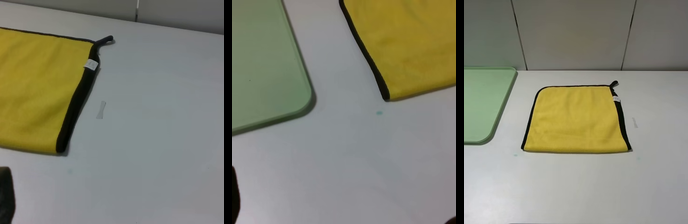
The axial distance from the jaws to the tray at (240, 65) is 31 cm.
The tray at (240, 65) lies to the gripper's left.
